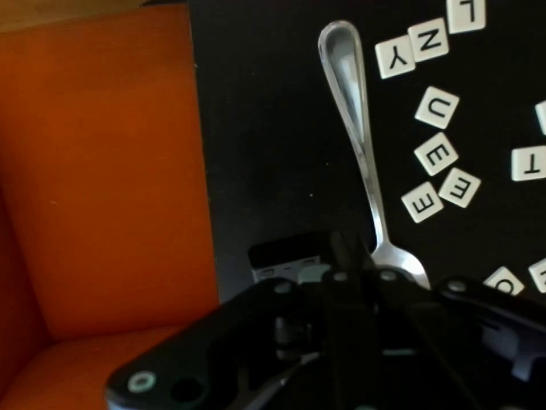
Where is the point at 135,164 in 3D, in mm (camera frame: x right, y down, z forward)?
(-222, -65, 670)

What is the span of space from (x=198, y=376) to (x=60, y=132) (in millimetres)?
674

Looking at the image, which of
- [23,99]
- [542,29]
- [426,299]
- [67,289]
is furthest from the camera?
[67,289]

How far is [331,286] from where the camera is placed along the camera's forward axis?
0.122 m

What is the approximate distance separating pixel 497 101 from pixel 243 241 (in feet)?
0.551

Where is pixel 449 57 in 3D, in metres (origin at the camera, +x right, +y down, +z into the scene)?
(0.097, -0.081, 0.233)

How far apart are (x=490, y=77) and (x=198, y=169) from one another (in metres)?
0.498

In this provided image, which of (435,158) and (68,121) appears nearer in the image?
(435,158)

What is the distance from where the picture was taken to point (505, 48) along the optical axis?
0.759ft

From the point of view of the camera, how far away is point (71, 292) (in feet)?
2.370

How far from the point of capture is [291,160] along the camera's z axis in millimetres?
249

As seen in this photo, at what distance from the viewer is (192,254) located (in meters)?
0.703

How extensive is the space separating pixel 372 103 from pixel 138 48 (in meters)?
0.504

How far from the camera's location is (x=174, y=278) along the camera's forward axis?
0.713 meters

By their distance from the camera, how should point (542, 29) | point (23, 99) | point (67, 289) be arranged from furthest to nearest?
point (67, 289), point (23, 99), point (542, 29)

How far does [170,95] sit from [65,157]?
7.85 inches

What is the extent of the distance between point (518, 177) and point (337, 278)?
177 millimetres

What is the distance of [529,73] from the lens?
23.4 centimetres

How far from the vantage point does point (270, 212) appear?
25.6 cm

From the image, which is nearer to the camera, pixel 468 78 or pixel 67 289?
pixel 468 78

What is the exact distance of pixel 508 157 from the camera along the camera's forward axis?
0.804 ft

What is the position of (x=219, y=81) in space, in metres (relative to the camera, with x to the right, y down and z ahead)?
(-0.031, -0.071, 0.239)

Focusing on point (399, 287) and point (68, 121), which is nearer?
point (399, 287)
